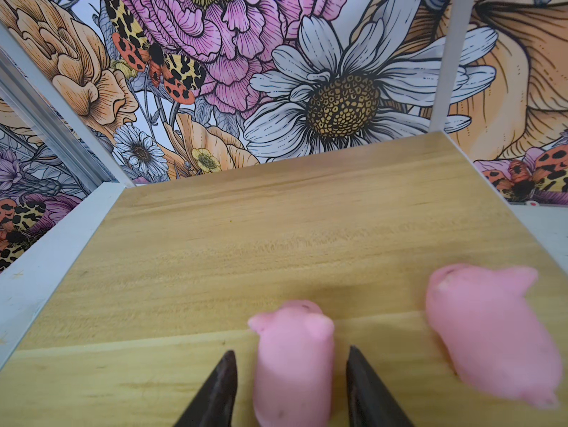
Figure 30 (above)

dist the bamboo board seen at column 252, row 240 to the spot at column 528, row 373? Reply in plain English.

The distance separating the bamboo board seen at column 252, row 240 and the spot at column 528, row 373 is roughly 0.13 m.

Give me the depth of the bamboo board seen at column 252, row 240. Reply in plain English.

Measured from the camera, the bamboo board seen at column 252, row 240 is 0.16 m away.

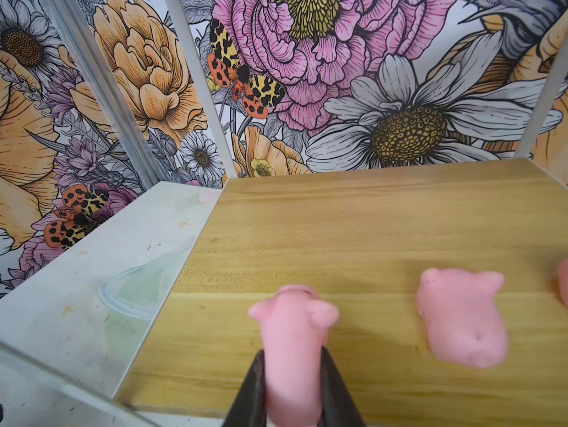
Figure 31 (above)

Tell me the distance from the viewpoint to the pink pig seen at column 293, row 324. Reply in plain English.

The depth of the pink pig seen at column 293, row 324 is 0.08 m.

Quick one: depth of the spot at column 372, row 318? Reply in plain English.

The distance from the camera to the spot at column 372, row 318 comes out to 0.13 m.

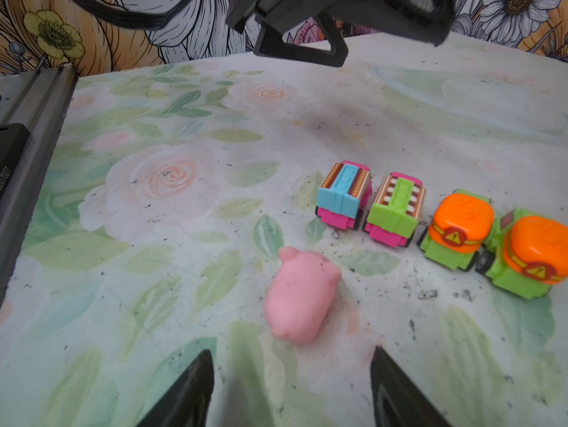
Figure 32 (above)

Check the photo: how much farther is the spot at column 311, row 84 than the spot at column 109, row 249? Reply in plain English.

From the viewpoint, the spot at column 311, row 84 is farther than the spot at column 109, row 249 by approximately 0.18 m.

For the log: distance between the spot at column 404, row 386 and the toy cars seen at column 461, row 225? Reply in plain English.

Straight-line distance, the spot at column 404, row 386 to the toy cars seen at column 461, row 225: 0.08 m.

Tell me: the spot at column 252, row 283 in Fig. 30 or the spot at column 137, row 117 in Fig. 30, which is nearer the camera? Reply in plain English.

Comparing the spot at column 252, row 283 in Fig. 30 and the spot at column 137, row 117 in Fig. 30, the smaller distance from the camera belongs to the spot at column 252, row 283 in Fig. 30.

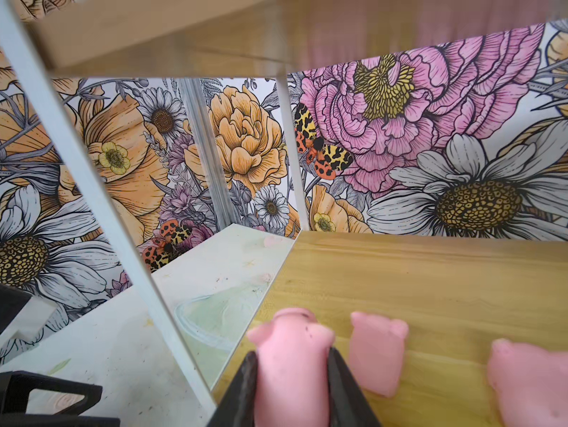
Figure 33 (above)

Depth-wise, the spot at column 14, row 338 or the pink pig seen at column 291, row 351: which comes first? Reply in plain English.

Between the spot at column 14, row 338 and the pink pig seen at column 291, row 351, the one closer to the camera is the pink pig seen at column 291, row 351.

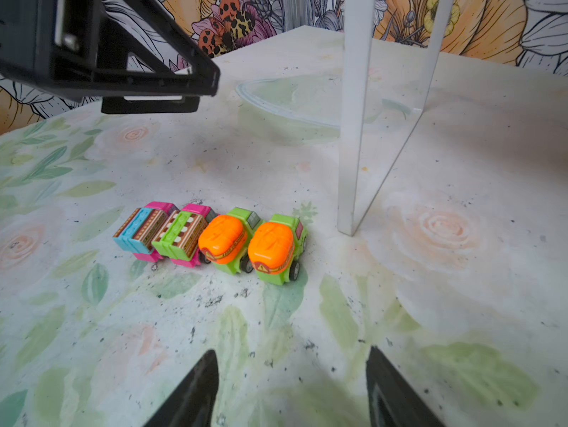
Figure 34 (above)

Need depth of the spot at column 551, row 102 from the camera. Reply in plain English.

The spot at column 551, row 102 lies at roughly 0.27 m from the camera.

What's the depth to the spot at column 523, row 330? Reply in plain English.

Relative to the camera, the spot at column 523, row 330 sits at a depth of 0.13 m.

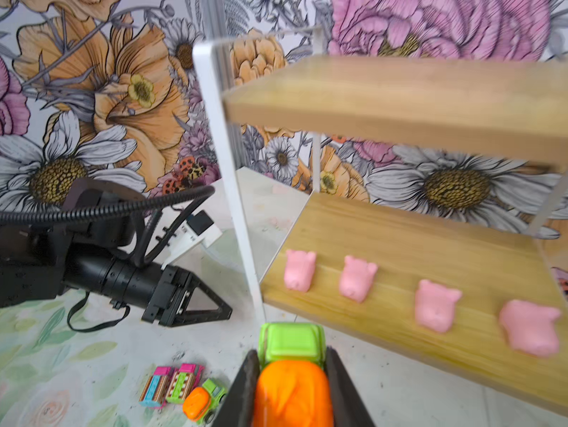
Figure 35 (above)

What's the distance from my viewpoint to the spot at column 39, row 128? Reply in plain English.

Seen from the camera, the spot at column 39, row 128 lies at a depth of 0.48 m.

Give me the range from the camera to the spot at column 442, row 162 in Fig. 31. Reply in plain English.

The distance between the lens and the spot at column 442, row 162 in Fig. 31 is 0.37 m.

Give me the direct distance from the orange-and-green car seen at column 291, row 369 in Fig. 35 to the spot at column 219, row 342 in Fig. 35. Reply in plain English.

The segment joining the orange-and-green car seen at column 291, row 369 in Fig. 35 and the spot at column 219, row 342 in Fig. 35 has a length of 0.35 m.

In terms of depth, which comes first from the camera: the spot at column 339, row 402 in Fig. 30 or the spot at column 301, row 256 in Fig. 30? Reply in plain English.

Weighing the spot at column 339, row 402 in Fig. 30 against the spot at column 301, row 256 in Fig. 30 for camera distance, the nearer is the spot at column 339, row 402 in Fig. 30.

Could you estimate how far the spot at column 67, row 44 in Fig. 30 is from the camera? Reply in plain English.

The spot at column 67, row 44 in Fig. 30 is at a depth of 0.42 m.

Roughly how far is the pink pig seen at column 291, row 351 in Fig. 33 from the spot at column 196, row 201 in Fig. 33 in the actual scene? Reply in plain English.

The pink pig seen at column 291, row 351 in Fig. 33 and the spot at column 196, row 201 in Fig. 33 sit about 0.69 m from each other.

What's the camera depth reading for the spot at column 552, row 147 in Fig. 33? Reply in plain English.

The spot at column 552, row 147 in Fig. 33 sits 0.29 m from the camera.

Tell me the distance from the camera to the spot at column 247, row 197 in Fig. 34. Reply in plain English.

From the lens, the spot at column 247, row 197 in Fig. 34 is about 0.23 m away.

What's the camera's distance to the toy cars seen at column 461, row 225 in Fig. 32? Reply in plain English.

The camera sees the toy cars seen at column 461, row 225 in Fig. 32 at a depth of 0.12 m.

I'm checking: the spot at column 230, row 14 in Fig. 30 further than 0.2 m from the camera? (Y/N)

Y

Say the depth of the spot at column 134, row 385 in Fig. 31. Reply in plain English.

The photo places the spot at column 134, row 385 in Fig. 31 at a depth of 0.12 m.

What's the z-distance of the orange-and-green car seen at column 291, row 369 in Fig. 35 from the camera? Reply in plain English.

The orange-and-green car seen at column 291, row 369 in Fig. 35 is at a depth of 0.08 m.

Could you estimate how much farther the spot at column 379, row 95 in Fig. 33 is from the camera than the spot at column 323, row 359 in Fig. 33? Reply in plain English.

The spot at column 379, row 95 in Fig. 33 sits deeper in the scene than the spot at column 323, row 359 in Fig. 33, by 0.31 m.

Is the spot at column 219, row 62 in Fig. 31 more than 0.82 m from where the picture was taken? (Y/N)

N

